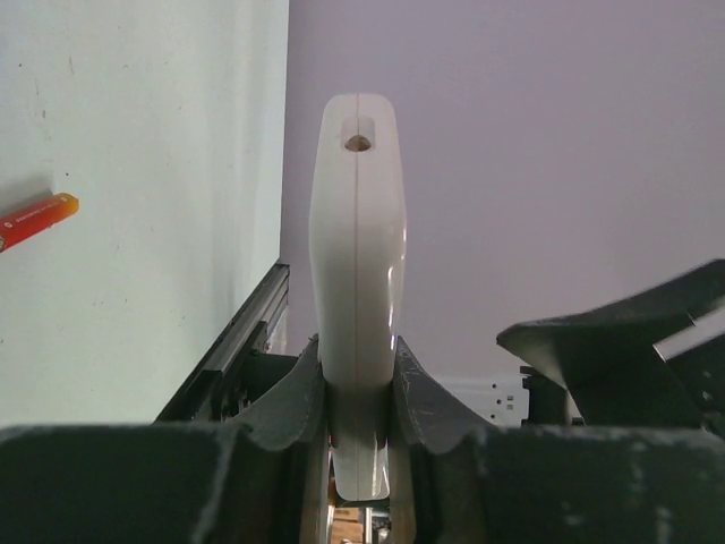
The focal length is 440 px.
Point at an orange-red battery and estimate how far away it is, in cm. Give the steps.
Position in the image: (36, 218)
Opposite edges: (29, 207), (41, 231)
Apparent size = √((41 - 29)² + (231 - 207)²) = 27 px
Actual size ≈ 1.0 cm
Depth = focal length · actual size / apparent size = 440 · 1.0 / 27 = 16.3 cm
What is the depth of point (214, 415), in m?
0.42
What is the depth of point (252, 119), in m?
0.48
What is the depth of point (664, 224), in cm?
74.7
